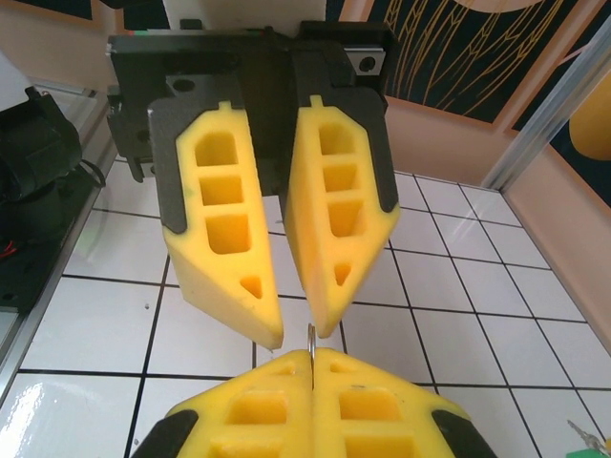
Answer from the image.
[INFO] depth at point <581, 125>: 65.9 cm
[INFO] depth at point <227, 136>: 10.4 cm
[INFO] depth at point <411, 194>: 66.8 cm
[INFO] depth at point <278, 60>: 11.9 cm
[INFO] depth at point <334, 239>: 10.1 cm
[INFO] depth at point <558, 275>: 63.3 cm
